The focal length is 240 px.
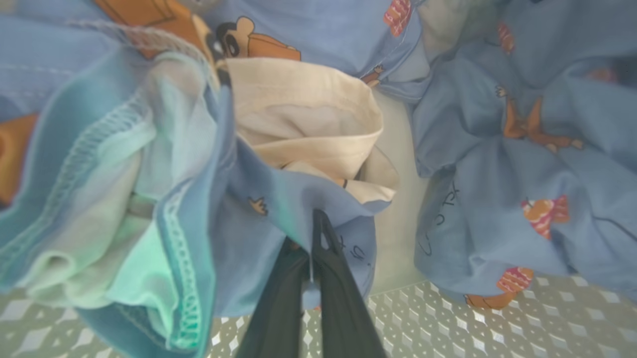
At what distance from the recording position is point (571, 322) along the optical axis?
0.130 m

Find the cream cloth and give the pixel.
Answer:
(303,125)

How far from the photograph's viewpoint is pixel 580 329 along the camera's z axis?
4.94 inches

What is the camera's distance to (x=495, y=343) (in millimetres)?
138
